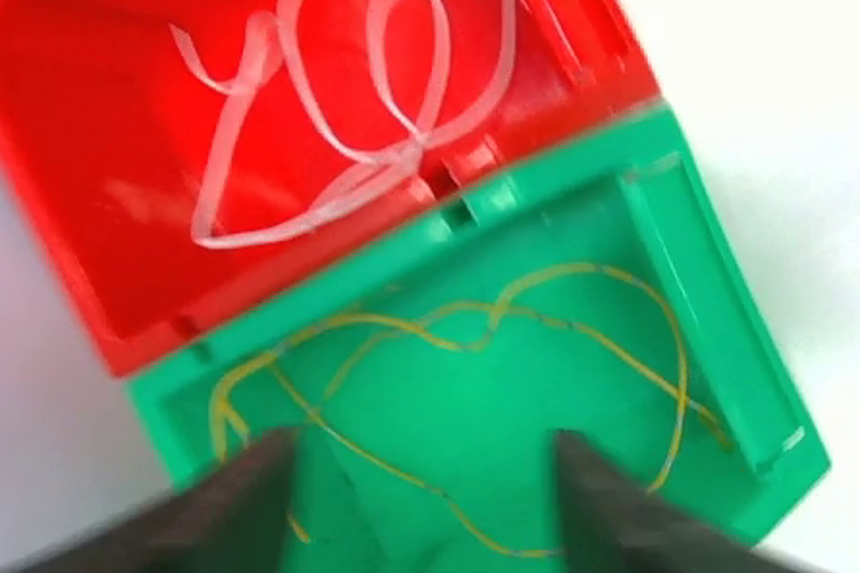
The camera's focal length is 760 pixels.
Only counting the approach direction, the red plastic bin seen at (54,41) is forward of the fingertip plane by 0.16 metres.
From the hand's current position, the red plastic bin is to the left.
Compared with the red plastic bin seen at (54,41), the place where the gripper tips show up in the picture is lower.
